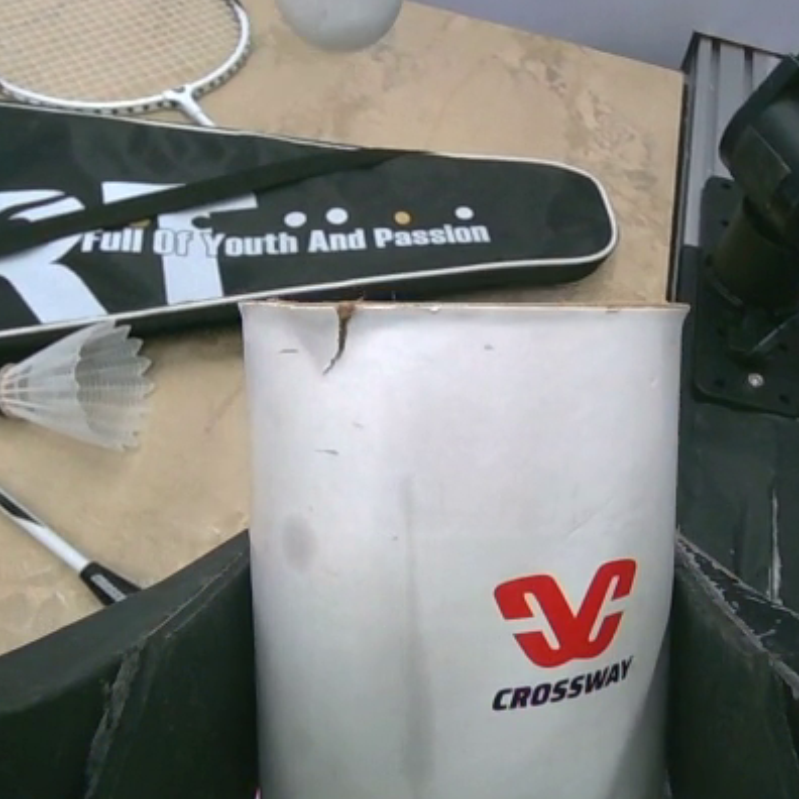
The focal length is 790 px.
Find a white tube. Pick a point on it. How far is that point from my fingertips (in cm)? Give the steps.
Where the fingertips would meet: at (469, 544), depth ≈ 14.8 cm
White tube: at (463, 519), depth ≈ 8.7 cm
Ahead = object depth - fingertip depth = 8.7 - 14.8 = -6.1 cm
Right of the fingertips ≈ 0.3 cm
Down from the fingertips ≈ -1.3 cm
Distance = sqrt(ahead^2 + right^2 + down^2) = sqrt((-6.1)^2 + 0.3^2 + (-1.3)^2) = 6.2 cm
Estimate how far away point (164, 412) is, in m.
0.407
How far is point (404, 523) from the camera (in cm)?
8.7
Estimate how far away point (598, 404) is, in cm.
9.1
